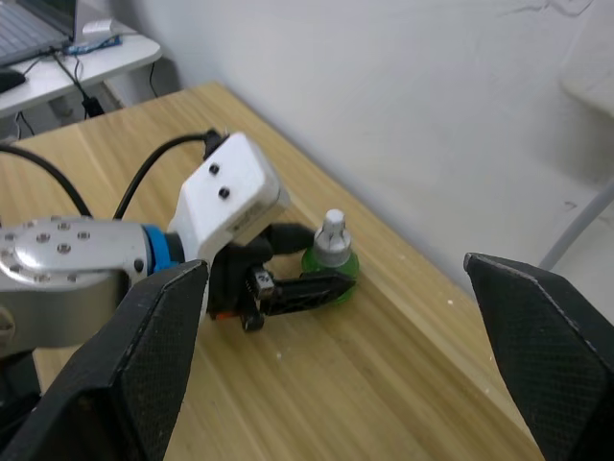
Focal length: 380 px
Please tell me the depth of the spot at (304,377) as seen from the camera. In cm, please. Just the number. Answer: 24.0
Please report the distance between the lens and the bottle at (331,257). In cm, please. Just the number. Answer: 27.1
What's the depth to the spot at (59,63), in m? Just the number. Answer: 0.629
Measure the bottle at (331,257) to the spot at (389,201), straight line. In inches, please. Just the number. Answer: 4.8
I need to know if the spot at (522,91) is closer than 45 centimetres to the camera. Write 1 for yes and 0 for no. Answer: 1
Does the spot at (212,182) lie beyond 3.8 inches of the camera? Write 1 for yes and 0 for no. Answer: 1
